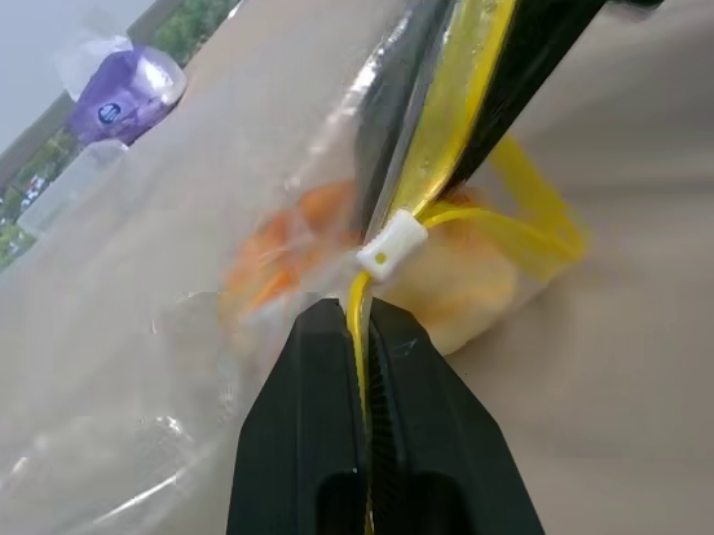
### Can u tell how long the small white slider at [401, 235] is
In mm, please. No need to be exact. Just the number.
12

